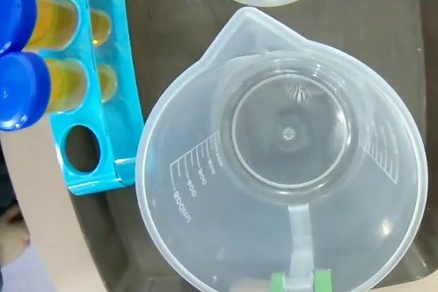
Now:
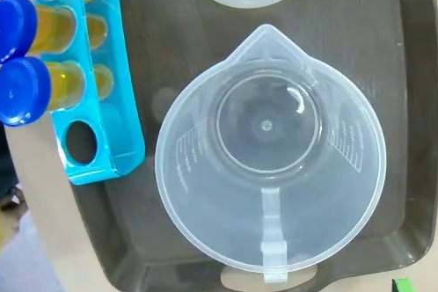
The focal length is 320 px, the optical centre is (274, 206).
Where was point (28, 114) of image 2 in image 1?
[24, 117]
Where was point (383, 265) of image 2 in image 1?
[397, 277]
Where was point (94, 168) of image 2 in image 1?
[96, 177]
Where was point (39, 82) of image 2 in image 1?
[37, 81]
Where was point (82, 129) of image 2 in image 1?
[83, 135]
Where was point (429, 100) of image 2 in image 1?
out of view
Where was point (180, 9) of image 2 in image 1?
[191, 6]
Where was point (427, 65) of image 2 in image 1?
out of view
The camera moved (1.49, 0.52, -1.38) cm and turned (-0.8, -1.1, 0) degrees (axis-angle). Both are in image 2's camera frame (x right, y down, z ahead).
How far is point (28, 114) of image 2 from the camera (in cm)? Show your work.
Same point in image 1: (24, 117)
Lens distortion: too large to triangulate
Depth by eye ≈ 11.1 cm
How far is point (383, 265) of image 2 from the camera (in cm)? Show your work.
Same point in image 1: (397, 277)
Lens distortion: too large to triangulate
Depth by eye ≈ 26.5 cm
